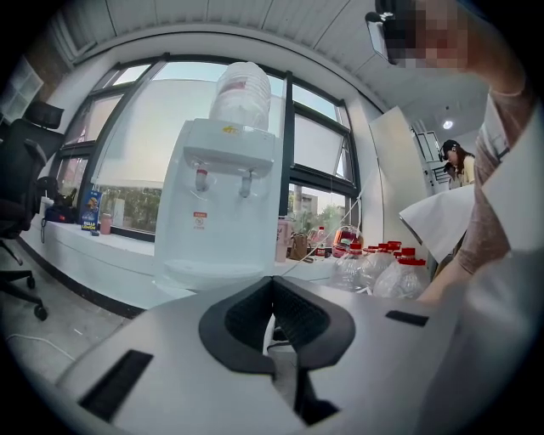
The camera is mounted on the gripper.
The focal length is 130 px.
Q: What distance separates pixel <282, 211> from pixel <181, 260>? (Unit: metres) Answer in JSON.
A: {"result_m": 0.734}
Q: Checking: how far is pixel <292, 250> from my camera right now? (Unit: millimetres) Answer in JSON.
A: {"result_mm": 801}
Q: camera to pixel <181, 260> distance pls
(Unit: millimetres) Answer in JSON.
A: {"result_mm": 263}
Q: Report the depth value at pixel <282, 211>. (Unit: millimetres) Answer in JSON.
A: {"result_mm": 921}
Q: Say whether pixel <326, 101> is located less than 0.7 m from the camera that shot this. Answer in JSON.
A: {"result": false}
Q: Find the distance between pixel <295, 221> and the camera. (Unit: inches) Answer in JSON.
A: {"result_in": 46.5}
